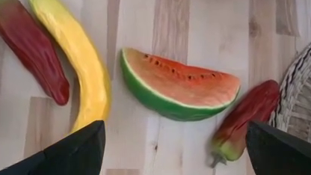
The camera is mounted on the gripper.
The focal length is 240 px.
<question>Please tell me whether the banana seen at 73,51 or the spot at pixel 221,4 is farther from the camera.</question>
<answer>the spot at pixel 221,4</answer>
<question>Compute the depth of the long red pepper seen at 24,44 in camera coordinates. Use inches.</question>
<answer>9.6 in</answer>
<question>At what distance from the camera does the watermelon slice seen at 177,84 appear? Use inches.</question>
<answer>10.6 in</answer>
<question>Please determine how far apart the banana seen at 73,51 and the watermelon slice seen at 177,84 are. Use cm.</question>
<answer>11.6 cm</answer>
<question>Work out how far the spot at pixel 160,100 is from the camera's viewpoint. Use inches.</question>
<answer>10.0 in</answer>
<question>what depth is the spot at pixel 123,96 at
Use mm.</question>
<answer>285 mm</answer>
